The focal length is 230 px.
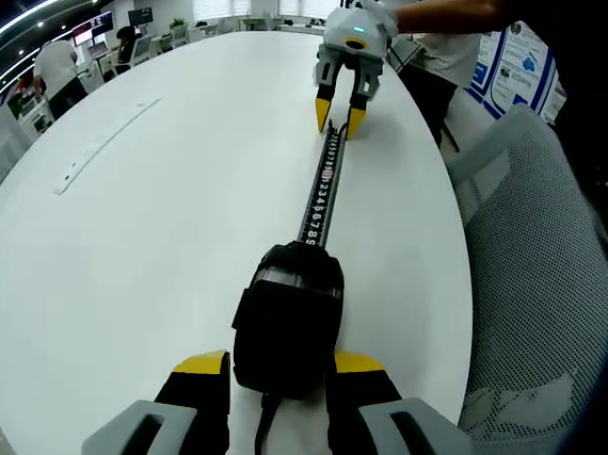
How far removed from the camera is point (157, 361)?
12.5 cm

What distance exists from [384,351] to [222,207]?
19.4cm

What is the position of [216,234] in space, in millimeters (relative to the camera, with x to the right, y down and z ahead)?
(-79, 6, 193)

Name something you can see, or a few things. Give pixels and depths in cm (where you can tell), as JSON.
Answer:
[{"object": "black tape measure case", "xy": [288, 317], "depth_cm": 8.9}, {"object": "mesh chair", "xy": [536, 271]}]

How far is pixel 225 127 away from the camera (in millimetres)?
296

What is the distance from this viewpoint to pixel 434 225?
221 millimetres

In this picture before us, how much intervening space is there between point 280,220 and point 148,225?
13.7 centimetres

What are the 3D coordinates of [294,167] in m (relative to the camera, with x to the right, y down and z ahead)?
(-0.010, -0.067, 0.249)

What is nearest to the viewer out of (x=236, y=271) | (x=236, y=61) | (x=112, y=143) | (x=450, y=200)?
(x=236, y=271)

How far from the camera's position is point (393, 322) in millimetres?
161

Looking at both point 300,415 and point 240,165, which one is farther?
point 240,165

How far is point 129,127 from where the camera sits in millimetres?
314

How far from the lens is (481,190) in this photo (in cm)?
27.8

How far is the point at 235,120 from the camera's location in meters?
0.31

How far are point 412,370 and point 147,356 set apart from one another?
0.21 m

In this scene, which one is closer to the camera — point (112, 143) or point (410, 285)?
point (410, 285)

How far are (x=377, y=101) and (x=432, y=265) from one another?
356 mm

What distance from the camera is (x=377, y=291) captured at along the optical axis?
6.89 inches
